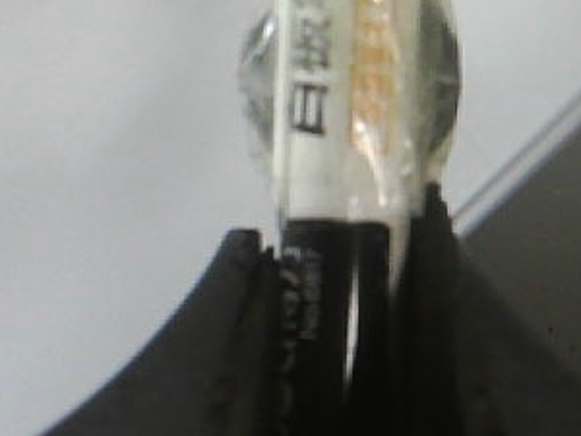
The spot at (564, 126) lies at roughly 0.367 m from the camera.
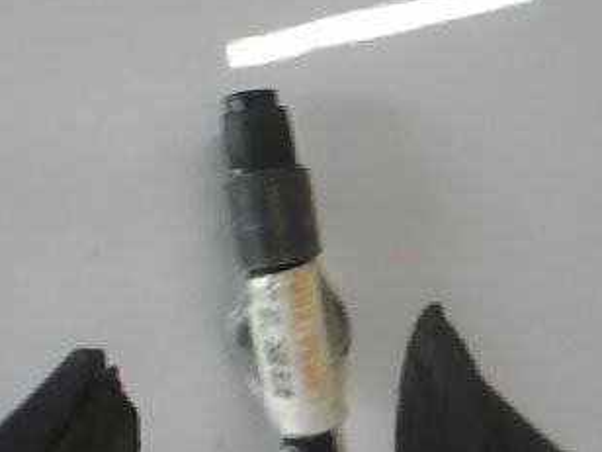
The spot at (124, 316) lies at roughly 0.238 m from the camera.
